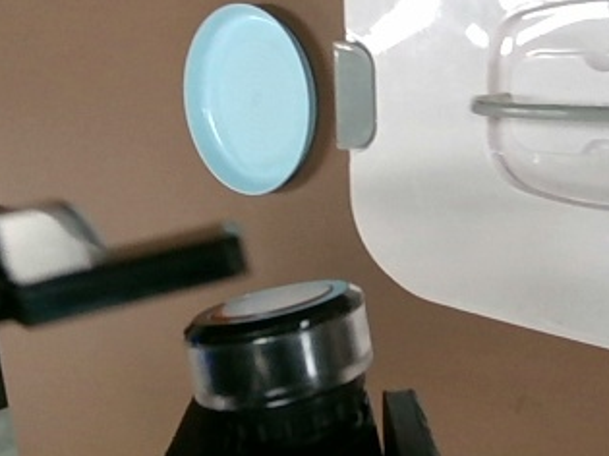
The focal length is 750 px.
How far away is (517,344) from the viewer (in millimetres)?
572

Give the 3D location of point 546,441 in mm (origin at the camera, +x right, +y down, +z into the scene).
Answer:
(185, 162, 576)

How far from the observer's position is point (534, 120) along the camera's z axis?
358mm

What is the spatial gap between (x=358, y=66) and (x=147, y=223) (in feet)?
1.760

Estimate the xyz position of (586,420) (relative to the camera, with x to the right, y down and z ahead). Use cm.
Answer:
(20.6, 14.0, 54.5)

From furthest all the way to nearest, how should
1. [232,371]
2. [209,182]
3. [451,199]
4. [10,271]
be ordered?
[209,182] > [451,199] > [10,271] > [232,371]

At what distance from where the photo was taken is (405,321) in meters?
0.648

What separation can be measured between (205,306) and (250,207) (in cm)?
15.4

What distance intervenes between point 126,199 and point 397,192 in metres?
0.578

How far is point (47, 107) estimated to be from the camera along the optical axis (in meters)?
1.041

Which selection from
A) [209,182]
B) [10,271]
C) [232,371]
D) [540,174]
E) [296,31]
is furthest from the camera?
[209,182]

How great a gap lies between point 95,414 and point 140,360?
181 mm

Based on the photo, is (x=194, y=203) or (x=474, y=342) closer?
(x=474, y=342)

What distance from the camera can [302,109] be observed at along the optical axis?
2.195 ft

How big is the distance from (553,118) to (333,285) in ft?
0.779

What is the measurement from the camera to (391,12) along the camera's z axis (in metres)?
0.404

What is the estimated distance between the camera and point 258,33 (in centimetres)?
68.9

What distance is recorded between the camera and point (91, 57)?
3.054 ft

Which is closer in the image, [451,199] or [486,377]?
[451,199]

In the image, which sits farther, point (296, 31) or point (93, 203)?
point (93, 203)

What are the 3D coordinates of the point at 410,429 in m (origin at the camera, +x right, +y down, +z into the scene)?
(0.020, 0.037, 0.141)

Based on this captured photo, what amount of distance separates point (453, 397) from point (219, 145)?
33.5 cm

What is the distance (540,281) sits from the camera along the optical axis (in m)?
0.377
